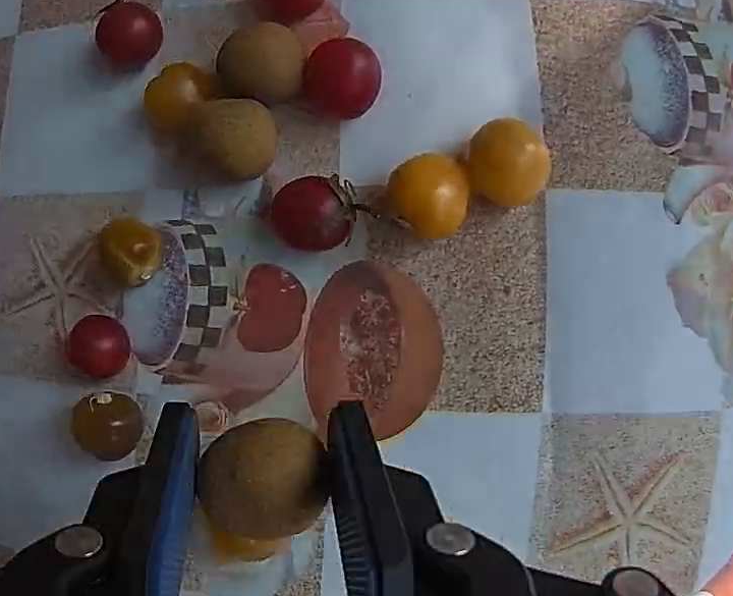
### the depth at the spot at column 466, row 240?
18.0 centimetres

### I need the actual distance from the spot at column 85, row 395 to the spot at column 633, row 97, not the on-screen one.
19.9 centimetres

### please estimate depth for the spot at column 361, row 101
17.2 centimetres

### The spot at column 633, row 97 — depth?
17.7 centimetres

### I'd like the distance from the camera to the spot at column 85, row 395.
18.7 centimetres

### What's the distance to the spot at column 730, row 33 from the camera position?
17.5 centimetres

